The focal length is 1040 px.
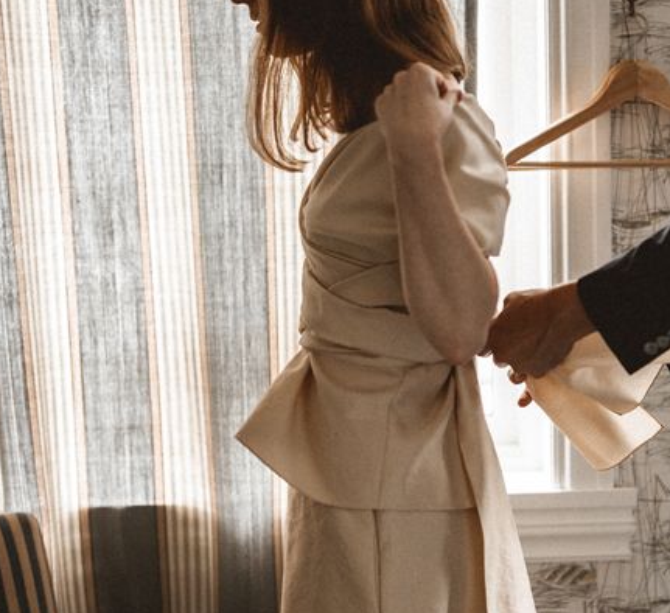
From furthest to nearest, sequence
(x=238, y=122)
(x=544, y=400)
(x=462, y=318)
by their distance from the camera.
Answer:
(x=238, y=122) → (x=544, y=400) → (x=462, y=318)

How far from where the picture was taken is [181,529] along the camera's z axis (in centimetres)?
175

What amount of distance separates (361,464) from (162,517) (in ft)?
2.23

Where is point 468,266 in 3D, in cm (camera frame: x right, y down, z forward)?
(14, -4, 110)

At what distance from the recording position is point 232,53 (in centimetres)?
170

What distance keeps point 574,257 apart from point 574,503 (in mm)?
436

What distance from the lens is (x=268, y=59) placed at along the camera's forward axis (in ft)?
4.51

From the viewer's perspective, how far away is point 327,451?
3.99 feet

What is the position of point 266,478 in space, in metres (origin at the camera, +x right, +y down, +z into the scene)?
(-0.12, 0.29, 1.74)

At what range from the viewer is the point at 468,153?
1148mm

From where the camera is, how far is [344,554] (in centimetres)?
119

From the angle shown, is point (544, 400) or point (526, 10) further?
point (526, 10)

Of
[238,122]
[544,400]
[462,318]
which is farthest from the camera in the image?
[238,122]

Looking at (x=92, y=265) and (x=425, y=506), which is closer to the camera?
(x=425, y=506)

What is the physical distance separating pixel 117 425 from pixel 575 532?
0.83m

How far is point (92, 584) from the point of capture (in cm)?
176

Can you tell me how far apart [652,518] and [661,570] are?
98 mm

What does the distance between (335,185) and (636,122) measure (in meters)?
0.83

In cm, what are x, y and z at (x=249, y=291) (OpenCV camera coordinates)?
(-14, -2, 173)

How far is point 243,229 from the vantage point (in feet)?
5.65

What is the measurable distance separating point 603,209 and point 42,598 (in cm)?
114

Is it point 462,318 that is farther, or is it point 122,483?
point 122,483

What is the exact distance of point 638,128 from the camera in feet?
5.97
